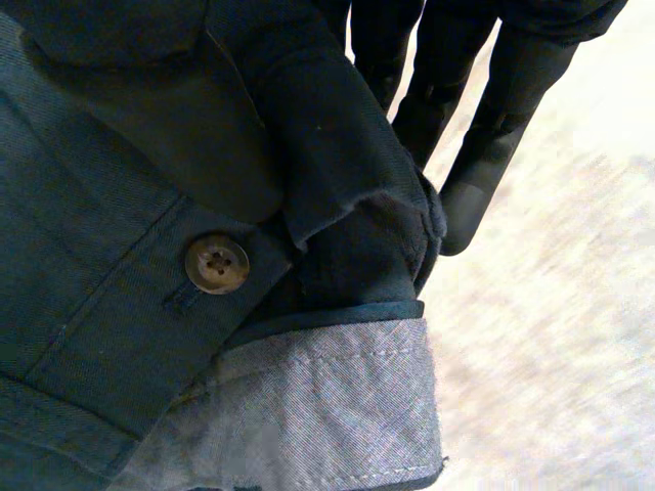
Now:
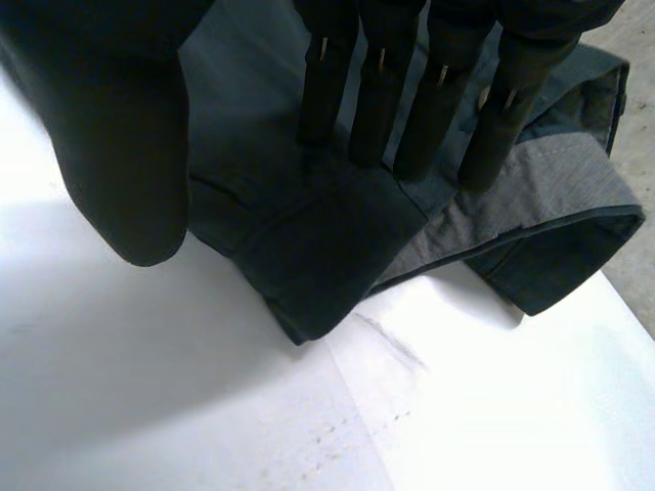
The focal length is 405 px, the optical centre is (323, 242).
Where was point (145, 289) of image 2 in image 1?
out of view
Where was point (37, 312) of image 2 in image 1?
out of view
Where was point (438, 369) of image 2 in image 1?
out of view
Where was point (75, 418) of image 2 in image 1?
out of view
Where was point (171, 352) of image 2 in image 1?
out of view
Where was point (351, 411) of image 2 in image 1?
out of view
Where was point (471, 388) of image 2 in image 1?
out of view
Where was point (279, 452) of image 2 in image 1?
out of view
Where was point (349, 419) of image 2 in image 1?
out of view
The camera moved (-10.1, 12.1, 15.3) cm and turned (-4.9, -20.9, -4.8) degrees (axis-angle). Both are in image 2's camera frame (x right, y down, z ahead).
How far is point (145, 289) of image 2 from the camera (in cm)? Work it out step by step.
In image 1: out of view, so can't triangulate
Estimated depth ≈ 12.0 cm
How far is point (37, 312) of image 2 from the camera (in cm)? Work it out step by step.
In image 1: out of view, so can't triangulate
Estimated depth ≈ 9.9 cm
